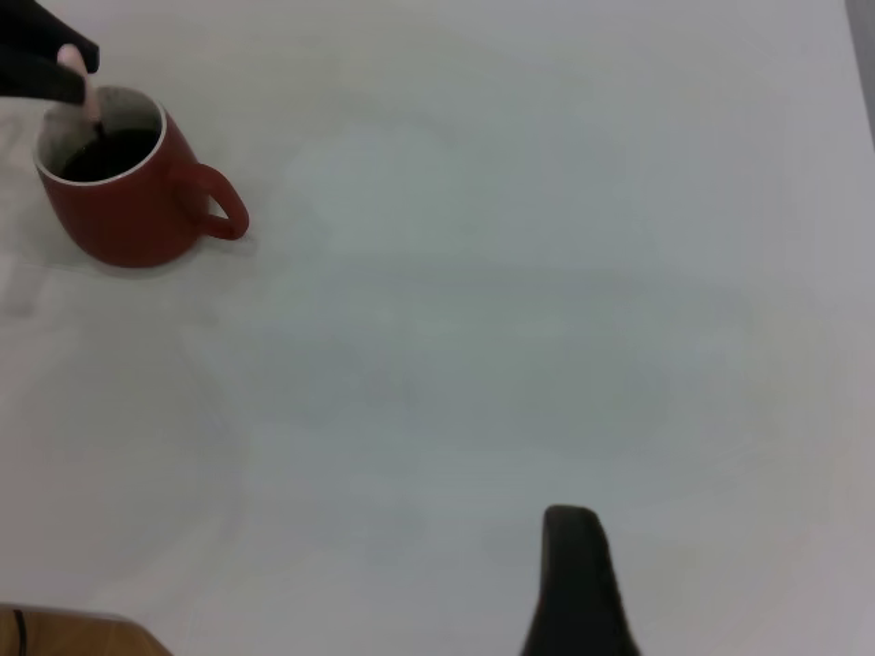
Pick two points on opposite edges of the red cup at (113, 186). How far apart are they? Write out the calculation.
Physical size ≈ 9.2 cm
Opposite edges: (56, 211), (192, 153)
Size in pixels = √((192 - 56)² + (211 - 153)²) = 148 px
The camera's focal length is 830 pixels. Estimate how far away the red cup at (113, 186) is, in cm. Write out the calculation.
Distance from the camera = focal length · physical size / size in pixels = 830 · 9.2 / 148 = 51.6 cm
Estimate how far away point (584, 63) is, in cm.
66.4
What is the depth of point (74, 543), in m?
0.482
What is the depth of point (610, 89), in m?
0.650
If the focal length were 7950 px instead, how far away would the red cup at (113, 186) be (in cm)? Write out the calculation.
Distance from the camera = focal length · physical size / size in pixels = 7950 · 9.2 / 148 = 494.2 cm
